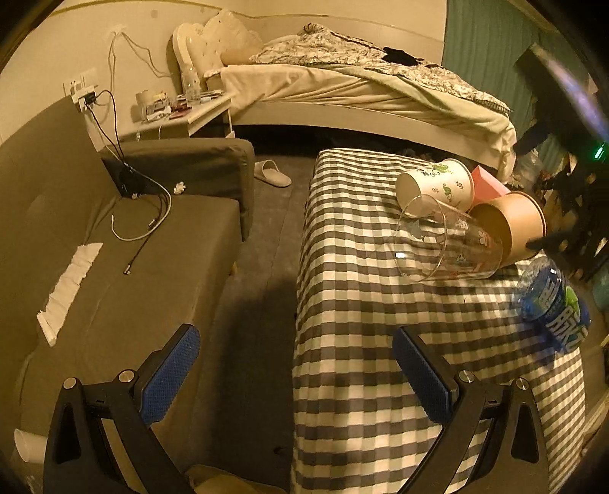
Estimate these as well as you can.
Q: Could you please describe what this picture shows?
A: It shows a room seen past a gripper's two jaws, with a sofa on the left, a bed at the back, and a table with a checked cloth holding cups and a bottle on the right.
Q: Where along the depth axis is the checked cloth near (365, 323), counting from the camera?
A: 16.8 cm
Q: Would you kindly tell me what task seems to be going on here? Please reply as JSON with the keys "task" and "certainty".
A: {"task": "possibly handling or tidying the cups and bottle on the table, with nothing held between the jaws yet", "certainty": "low"}
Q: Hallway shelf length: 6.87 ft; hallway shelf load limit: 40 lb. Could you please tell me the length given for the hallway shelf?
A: The hallway shelf's length is given as 6.87 ft.
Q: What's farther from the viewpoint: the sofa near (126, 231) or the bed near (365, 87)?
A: the bed
